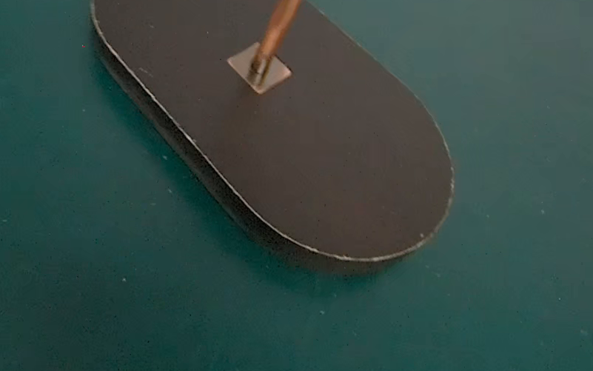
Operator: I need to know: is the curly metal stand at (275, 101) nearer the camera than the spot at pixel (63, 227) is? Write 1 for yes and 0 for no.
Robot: 0
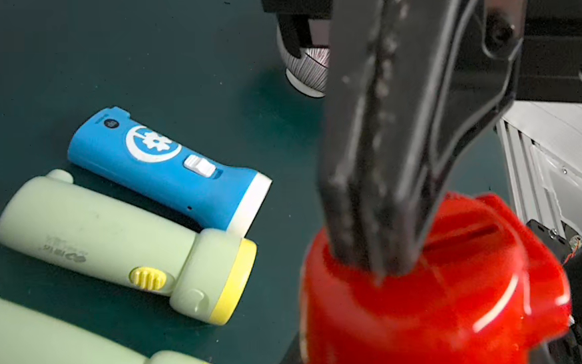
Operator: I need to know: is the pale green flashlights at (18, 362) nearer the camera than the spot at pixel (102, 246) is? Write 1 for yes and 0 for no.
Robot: 1
